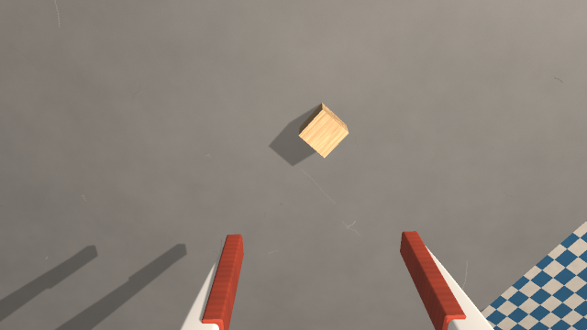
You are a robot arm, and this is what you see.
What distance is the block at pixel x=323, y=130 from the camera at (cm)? 24.7 centimetres
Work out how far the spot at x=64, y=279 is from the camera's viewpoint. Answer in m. 0.336 metres
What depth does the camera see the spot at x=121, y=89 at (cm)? 27.0 centimetres
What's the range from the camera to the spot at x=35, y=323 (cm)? 35.8 centimetres
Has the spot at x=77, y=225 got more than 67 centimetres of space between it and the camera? no
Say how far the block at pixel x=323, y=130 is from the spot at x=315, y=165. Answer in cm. 4.3 centimetres
